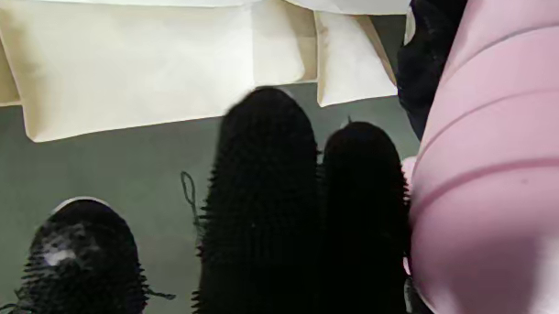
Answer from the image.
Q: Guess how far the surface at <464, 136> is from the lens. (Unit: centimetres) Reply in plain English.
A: Estimated at 10.2 cm.
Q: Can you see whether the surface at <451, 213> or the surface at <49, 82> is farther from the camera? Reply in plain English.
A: The surface at <49, 82>, I'd say.
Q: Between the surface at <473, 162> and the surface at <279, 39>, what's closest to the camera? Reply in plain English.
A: It's the surface at <473, 162>.
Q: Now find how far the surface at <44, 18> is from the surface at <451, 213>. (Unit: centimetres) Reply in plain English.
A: That's roughly 58.9 cm.
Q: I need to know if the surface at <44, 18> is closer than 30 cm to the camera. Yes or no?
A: no
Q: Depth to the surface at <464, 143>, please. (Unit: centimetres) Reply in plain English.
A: Approximately 10.0 cm.
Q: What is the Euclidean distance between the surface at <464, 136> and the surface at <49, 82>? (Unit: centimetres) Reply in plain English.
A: About 57.0 cm apart.
